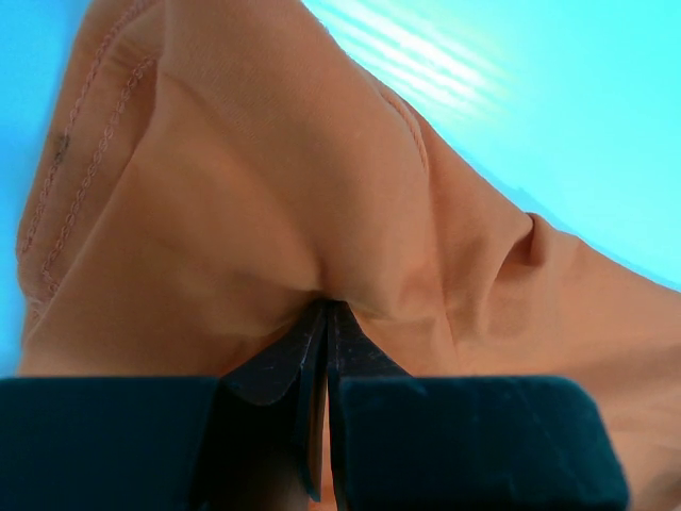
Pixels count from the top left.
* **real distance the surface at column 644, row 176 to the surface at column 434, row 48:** 109mm
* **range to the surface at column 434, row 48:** 118mm
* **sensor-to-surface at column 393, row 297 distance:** 138mm
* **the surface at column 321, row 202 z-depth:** 120mm
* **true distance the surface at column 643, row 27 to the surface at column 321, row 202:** 122mm
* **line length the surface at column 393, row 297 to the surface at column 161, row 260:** 73mm
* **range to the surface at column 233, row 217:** 119mm
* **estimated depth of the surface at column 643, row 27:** 135mm
